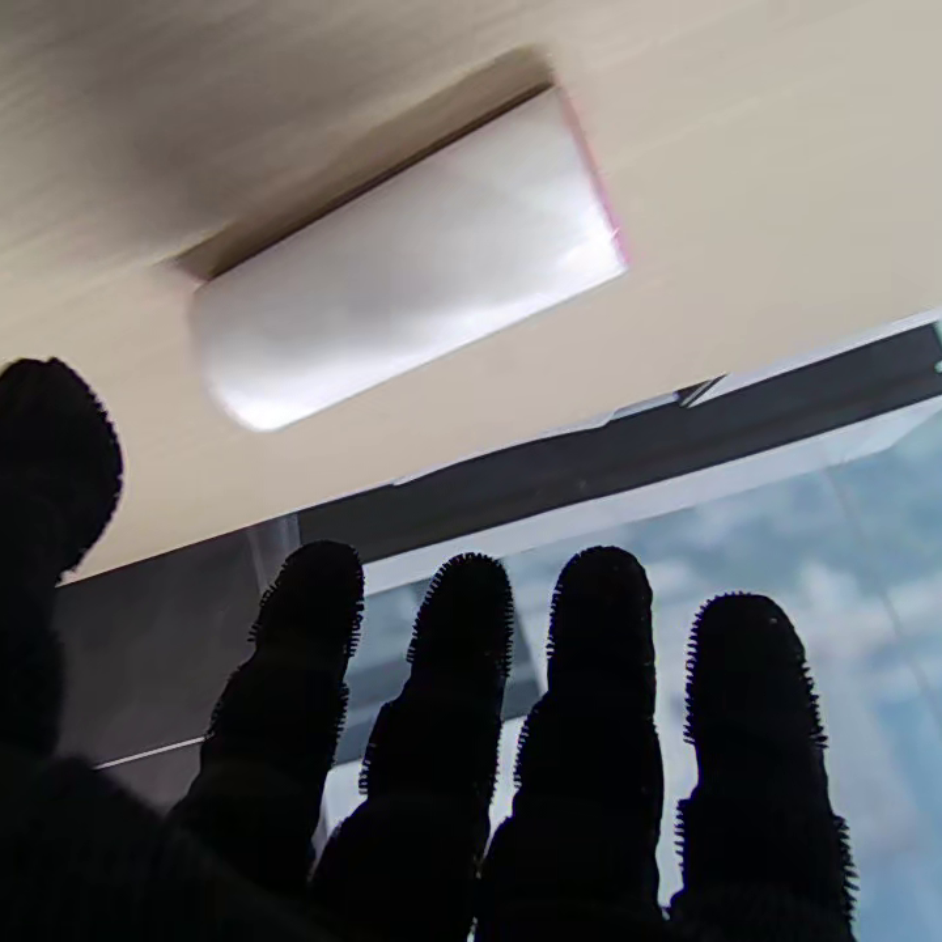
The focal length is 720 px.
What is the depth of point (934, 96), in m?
0.21
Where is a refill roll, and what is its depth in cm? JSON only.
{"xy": [410, 268], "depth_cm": 16.1}
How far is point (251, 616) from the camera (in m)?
0.61
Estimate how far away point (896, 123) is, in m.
0.21
